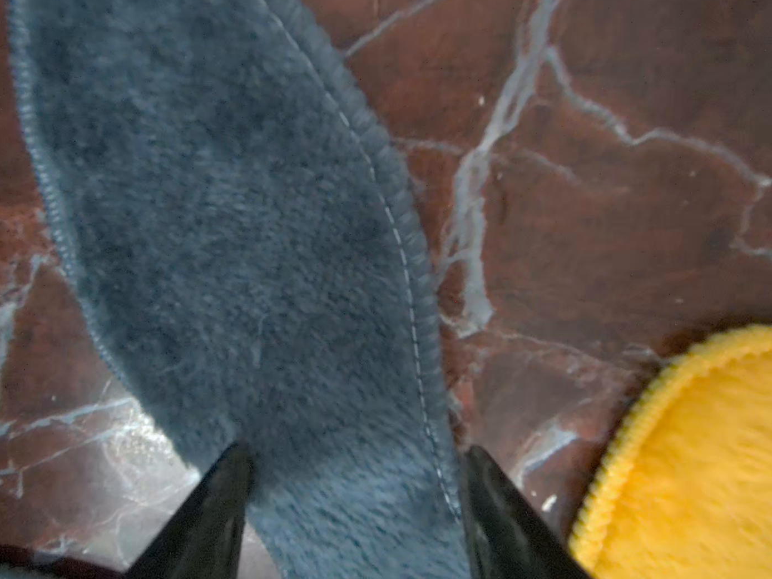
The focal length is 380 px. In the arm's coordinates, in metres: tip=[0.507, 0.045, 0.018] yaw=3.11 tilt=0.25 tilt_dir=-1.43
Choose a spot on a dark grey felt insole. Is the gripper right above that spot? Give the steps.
Dark grey felt insole: at (224, 179)
Where the gripper would land: (353, 455)
Offset right in the picture ≈ -0.030 m
Offset up in the picture ≈ 0.065 m
Picture right, in the arm's axes = (cos(yaw), sin(yaw)) = (cos(3.11), sin(3.11)) = (-1.000, 0.032)
Picture up, in the arm's axes = (-sin(yaw), cos(yaw)) = (-0.032, -1.000)
Move = offset right · picture right + offset up · picture up = -0.030 · (-1.000, 0.032) + 0.065 · (-0.032, -1.000) = (0.028, -0.066) m
New position = tip + move = (0.507, 0.045) + (0.028, -0.066) = (0.535, -0.021) m
Distance to move = √(0.028² + (-0.066)²) = 0.072 m
Lined up (within 0.02 m)? 0.072 ≥ 0.02, so no
